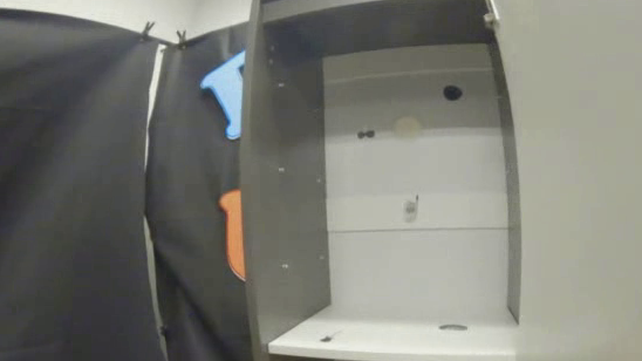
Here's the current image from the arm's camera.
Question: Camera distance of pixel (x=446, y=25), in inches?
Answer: roughly 24.9 in

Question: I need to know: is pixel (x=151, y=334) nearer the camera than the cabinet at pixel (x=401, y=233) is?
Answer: no

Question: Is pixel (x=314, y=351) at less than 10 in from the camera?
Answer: no

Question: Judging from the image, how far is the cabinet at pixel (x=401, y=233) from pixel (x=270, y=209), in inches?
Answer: roughly 11.1 in

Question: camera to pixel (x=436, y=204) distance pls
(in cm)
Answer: roughly 69.5 cm

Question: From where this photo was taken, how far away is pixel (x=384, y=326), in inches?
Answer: roughly 21.8 in

